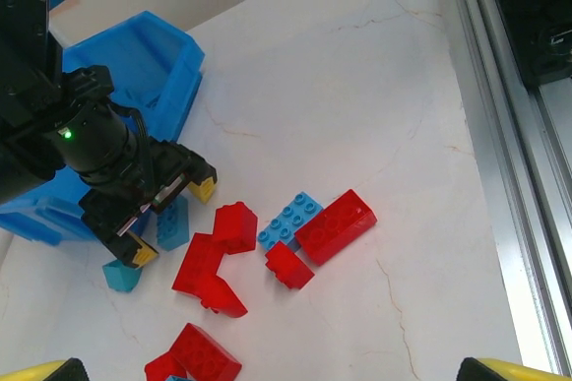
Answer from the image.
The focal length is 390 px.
Seen from the camera, does reaching the small teal brick at (172, 222) from its right put the hand between the red lego at (348, 217) and the small teal brick at (172, 222)? Answer in JSON.
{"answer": "yes"}
Scanning this image right to left, as in Arabic, would you reach the small teal brick at (172, 222) after or before the centre? Answer in JSON.
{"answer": "after"}
